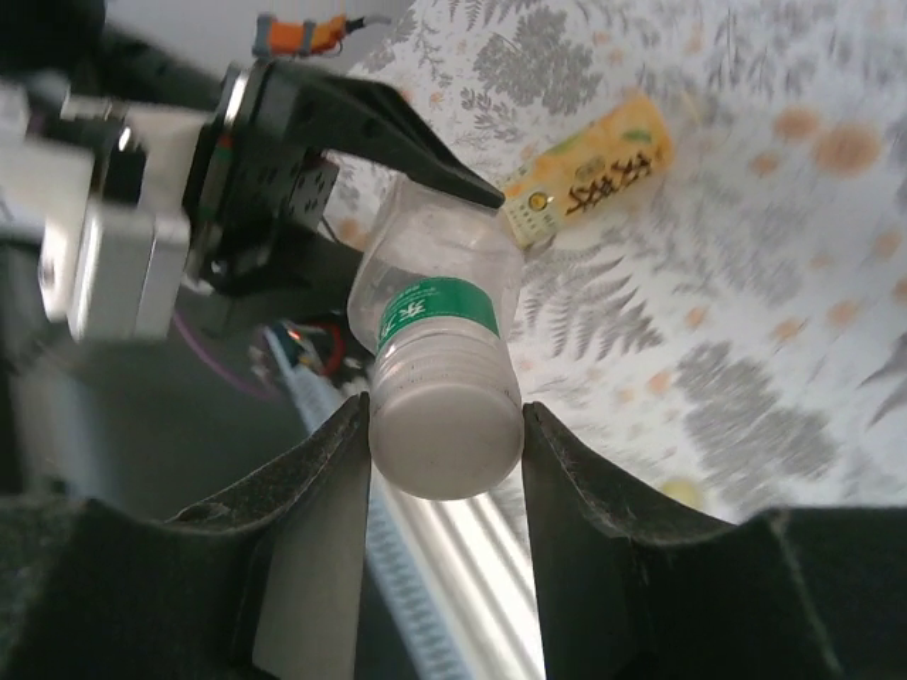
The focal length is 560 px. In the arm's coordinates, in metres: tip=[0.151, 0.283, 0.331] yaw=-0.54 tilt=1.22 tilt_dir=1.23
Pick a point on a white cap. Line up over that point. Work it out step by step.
White cap: at (442, 432)
Spot straight below the gripper: (449, 409)
Error right in the image ~ 0.005 m
Error up in the image ~ -0.008 m
Image right, in the arm's axes = (cos(yaw), sin(yaw)) = (cos(-0.54), sin(-0.54)) = (0.858, -0.514)
Image up, in the arm's axes = (-sin(yaw), cos(yaw)) = (0.514, 0.858)
Move = error right * image right + error up * image up = 0.005 * (0.858, -0.514) + (-0.008) * (0.514, 0.858) = (0.000, -0.009) m
Target = tip + move = (0.151, 0.283) + (0.000, -0.009) = (0.151, 0.274) m
Length of the move = sqrt(0.000**2 + (-0.009)**2) = 0.009 m
Lined up to begin with (within 0.02 m)? 0.009 < 0.02, so yes
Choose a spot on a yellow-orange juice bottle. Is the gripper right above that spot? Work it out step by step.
Yellow-orange juice bottle: at (595, 170)
Spot straight below the gripper: (449, 409)
Error right in the image ~ -0.011 m (as if seen from straight overhead; perspective puts the point's pixel right of the landing spot)
Error up in the image ~ 0.235 m
Image right, in the arm's axes = (cos(yaw), sin(yaw)) = (cos(-0.54), sin(-0.54)) = (0.858, -0.514)
Image up, in the arm's axes = (-sin(yaw), cos(yaw)) = (0.514, 0.858)
Move = error right * image right + error up * image up = -0.011 * (0.858, -0.514) + 0.235 * (0.514, 0.858) = (0.111, 0.207) m
Target = tip + move = (0.151, 0.283) + (0.111, 0.207) = (0.262, 0.490) m
Length of the move = sqrt(0.111**2 + 0.207**2) = 0.235 m
Lined up (within 0.02 m)? 0.235 >= 0.02, so no
